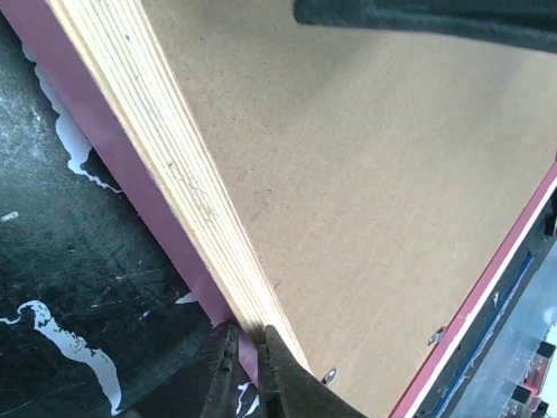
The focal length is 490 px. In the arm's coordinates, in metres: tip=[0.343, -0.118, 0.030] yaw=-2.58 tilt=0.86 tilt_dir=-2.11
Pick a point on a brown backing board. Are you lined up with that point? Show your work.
Brown backing board: at (381, 133)
Where the gripper would land if lowered straight down: (216, 314)
Gap right in the image: about 0.086 m
Gap up in the image: about 0.044 m
Image right, in the arm's axes = (cos(yaw), sin(yaw)) = (cos(-2.58), sin(-2.58)) = (-0.846, -0.533)
Image up, in the arm's axes = (-sin(yaw), cos(yaw)) = (0.533, -0.846)
Move = gap right * image right + gap up * image up = 0.086 * (-0.846, -0.533) + 0.044 * (0.533, -0.846) = (-0.049, -0.083) m
Target = tip + move = (0.343, -0.118) + (-0.049, -0.083) = (0.294, -0.201) m
Length of the move = sqrt((-0.049)^2 + (-0.083)^2) = 0.096 m
Lined up (within 0.02 m)? 0.096 >= 0.02, so no
